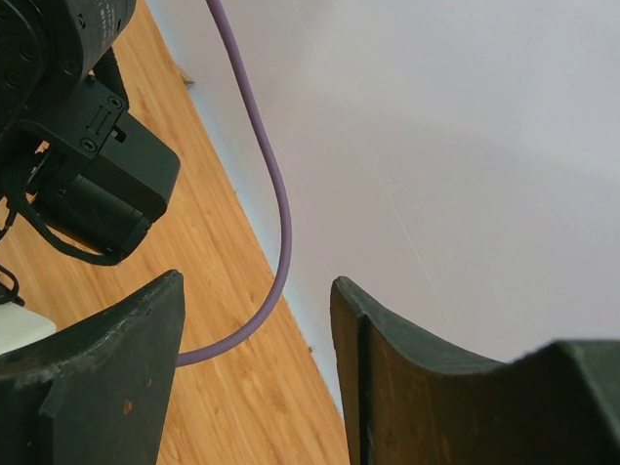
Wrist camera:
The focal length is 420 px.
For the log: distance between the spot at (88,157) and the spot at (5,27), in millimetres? 61
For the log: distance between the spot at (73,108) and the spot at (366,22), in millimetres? 561
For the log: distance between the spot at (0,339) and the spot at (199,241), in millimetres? 415
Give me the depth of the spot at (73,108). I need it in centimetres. 17.9
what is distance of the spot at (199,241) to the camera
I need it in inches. 23.8
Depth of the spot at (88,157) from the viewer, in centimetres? 17.8
